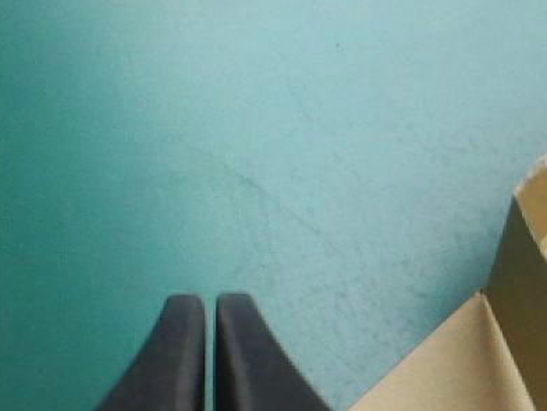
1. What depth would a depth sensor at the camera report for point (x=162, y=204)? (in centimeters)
38.8 centimeters
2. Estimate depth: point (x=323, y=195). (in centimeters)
39.2 centimeters
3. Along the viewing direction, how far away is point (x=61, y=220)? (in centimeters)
38.2 centimeters
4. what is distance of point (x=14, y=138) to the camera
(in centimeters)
40.3 centimeters
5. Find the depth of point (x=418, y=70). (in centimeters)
42.5 centimeters
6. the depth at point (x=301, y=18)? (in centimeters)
44.1 centimeters
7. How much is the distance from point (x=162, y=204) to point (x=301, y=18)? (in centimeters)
15.4 centimeters
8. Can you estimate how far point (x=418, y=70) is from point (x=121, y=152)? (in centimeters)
18.6 centimeters
